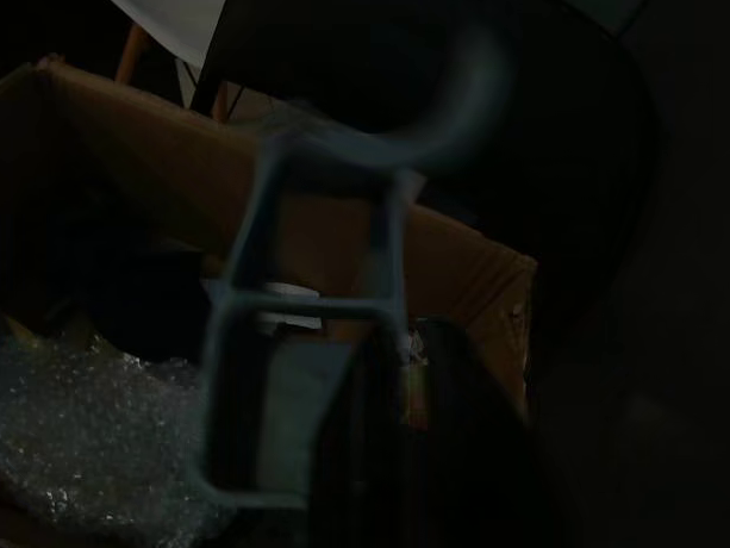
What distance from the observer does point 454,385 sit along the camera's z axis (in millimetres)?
80

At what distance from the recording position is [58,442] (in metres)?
0.31

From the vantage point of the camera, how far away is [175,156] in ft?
1.24

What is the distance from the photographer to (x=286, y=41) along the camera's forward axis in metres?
0.40

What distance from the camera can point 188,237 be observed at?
1.532 feet

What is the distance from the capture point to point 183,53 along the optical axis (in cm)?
59.2

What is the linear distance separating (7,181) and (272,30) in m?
0.24

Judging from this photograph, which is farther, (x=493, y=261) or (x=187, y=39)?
(x=187, y=39)

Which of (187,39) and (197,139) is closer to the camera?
(197,139)

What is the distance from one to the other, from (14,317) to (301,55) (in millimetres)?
314

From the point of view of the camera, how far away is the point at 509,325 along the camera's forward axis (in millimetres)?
334

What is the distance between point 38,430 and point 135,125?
0.22 metres

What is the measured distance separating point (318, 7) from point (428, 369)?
380 millimetres

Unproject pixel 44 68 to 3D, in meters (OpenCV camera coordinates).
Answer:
(-0.231, -0.148, 0.349)

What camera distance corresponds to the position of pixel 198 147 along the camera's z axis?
1.181 feet

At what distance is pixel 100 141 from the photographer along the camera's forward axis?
39.7 centimetres

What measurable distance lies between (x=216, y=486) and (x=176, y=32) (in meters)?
0.65

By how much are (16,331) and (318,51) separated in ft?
1.07

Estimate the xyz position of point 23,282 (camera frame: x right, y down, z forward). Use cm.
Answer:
(-28.5, 0.7, 40.6)

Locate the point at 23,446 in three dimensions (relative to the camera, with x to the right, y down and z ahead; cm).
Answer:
(-21.6, 10.9, 31.1)
